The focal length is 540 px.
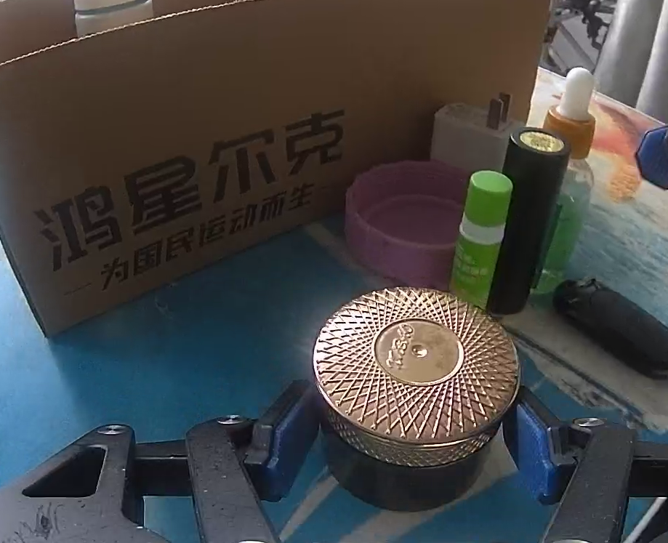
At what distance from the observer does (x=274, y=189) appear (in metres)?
0.245

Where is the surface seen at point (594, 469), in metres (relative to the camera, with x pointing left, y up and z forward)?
(-0.042, -0.033, 0.078)

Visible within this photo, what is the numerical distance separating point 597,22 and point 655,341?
4.218 feet

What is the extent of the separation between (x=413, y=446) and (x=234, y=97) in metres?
0.155

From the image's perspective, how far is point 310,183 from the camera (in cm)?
25.6

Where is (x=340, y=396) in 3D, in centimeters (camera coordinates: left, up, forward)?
(-0.1, -2.7, 11.6)

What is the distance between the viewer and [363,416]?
11.1 centimetres

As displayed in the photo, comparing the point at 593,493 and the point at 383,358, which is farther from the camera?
the point at 383,358

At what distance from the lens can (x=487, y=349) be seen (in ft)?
0.395

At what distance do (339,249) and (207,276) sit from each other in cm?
6.3

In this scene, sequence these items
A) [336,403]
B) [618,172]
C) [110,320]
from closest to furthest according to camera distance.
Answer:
[336,403], [110,320], [618,172]

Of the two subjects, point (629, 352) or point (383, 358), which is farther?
point (629, 352)

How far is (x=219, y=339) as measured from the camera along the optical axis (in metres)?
0.214

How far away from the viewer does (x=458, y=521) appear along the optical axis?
0.517ft

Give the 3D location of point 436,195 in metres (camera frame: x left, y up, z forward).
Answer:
(-0.052, 0.039, 0.269)

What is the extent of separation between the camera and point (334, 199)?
27.1 cm

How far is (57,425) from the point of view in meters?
0.182

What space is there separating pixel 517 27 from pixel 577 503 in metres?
0.274

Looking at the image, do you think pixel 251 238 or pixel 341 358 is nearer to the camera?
pixel 341 358

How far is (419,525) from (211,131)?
0.164m

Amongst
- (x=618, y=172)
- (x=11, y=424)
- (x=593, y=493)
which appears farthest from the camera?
(x=618, y=172)

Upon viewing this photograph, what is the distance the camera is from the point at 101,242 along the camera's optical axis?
0.206 metres

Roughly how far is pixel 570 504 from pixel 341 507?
107 millimetres
